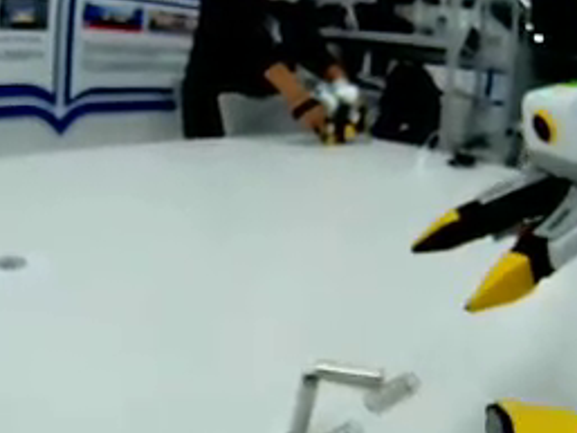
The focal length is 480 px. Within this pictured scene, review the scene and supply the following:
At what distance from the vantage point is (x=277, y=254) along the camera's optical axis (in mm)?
626

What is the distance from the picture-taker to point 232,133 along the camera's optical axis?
5.158ft

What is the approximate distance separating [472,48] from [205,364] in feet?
8.485

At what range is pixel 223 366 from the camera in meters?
0.379

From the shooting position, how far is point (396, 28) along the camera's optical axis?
2.347 m

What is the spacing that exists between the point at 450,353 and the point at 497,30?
3278mm

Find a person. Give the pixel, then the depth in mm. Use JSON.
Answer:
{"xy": [259, 30], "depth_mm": 1397}

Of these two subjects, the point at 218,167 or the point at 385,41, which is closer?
the point at 218,167

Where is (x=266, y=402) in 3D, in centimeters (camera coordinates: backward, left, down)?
(-34.2, 1.3, 14.1)

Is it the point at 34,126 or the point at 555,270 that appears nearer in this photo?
the point at 555,270

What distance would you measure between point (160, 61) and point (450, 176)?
1.865m

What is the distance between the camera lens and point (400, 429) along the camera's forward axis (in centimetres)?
32.6

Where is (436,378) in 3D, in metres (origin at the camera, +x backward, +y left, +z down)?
(-0.393, -0.135, 0.142)

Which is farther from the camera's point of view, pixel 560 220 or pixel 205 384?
pixel 205 384

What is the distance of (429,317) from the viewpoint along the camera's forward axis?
50.0cm

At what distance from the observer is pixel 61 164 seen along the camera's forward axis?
95.1cm

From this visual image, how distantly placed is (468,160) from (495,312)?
1047mm

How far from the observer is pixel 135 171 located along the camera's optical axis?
0.958 meters
